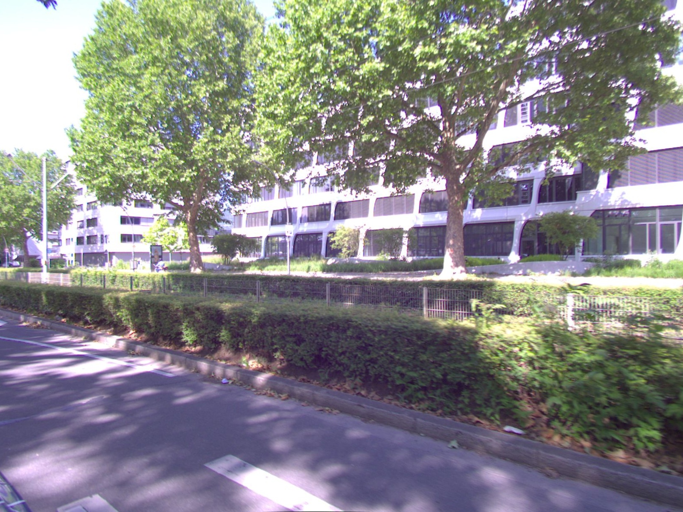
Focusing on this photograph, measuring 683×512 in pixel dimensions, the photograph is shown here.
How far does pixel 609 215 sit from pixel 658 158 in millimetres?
4267

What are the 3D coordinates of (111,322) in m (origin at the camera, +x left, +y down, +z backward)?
(4.98, 1.41, -8.96)

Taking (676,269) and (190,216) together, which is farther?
(190,216)

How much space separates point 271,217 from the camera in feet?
197

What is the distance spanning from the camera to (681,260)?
947 inches

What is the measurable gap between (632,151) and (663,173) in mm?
8294

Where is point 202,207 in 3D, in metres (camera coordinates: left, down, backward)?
(14.94, -5.13, -45.09)

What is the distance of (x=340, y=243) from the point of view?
40568mm

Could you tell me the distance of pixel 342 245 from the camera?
41.5 meters

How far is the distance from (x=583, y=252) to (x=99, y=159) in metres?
36.3

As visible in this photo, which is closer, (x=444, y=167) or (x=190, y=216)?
(x=444, y=167)

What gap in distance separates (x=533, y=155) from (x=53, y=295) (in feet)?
77.0

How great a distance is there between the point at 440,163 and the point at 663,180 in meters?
13.9

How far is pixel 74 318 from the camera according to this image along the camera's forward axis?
1017cm

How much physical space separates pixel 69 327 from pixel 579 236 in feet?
84.1

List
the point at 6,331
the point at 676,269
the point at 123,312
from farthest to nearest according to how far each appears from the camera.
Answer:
the point at 676,269 → the point at 6,331 → the point at 123,312

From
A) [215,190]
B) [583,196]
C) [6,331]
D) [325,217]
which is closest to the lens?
[6,331]

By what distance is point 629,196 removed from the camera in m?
29.0

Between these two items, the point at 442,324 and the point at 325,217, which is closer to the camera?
the point at 442,324

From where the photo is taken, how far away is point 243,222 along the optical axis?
208 ft

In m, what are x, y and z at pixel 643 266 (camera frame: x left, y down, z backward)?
(-15.71, 0.54, -23.09)

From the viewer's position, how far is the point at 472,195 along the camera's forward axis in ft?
75.3

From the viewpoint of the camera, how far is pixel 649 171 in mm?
28575
